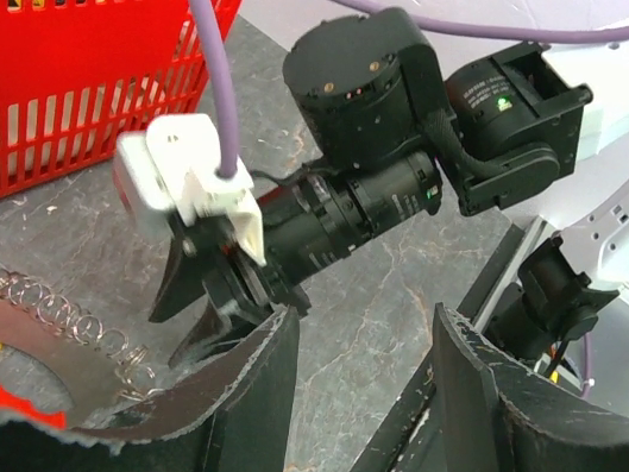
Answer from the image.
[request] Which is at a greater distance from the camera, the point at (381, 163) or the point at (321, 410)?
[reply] The point at (321, 410).
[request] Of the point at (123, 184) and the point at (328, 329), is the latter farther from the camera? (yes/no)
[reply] Yes.
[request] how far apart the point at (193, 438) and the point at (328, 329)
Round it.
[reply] 45 cm.
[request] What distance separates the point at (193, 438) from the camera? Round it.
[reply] 6 cm.
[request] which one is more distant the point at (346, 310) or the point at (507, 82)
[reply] The point at (346, 310).
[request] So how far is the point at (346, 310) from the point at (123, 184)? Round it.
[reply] 34 cm.
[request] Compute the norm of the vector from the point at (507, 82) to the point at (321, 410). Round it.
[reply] 30 cm.
